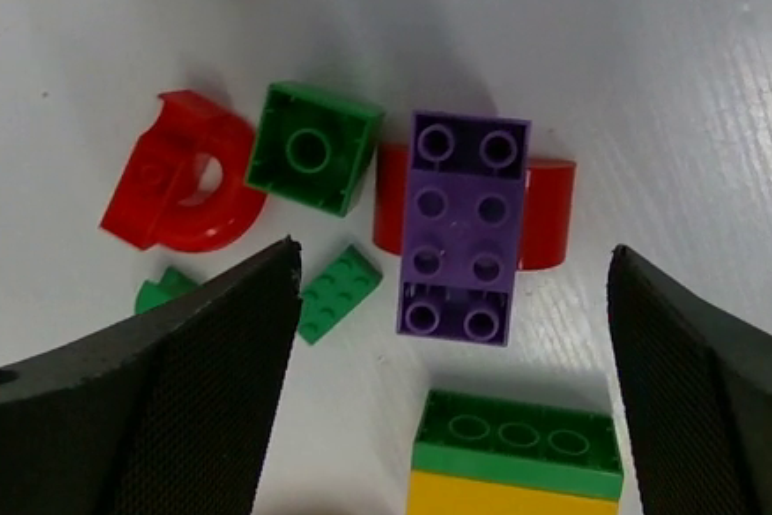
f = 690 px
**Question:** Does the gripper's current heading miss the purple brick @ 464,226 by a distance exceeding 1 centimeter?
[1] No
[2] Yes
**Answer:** 2

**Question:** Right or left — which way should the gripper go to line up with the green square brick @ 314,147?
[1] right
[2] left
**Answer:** 2

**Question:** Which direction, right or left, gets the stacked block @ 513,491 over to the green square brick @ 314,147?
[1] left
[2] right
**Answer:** 1

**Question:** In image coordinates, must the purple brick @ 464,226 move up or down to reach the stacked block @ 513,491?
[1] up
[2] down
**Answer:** 2

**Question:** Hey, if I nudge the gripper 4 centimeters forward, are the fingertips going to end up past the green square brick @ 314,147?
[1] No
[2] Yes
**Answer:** 1

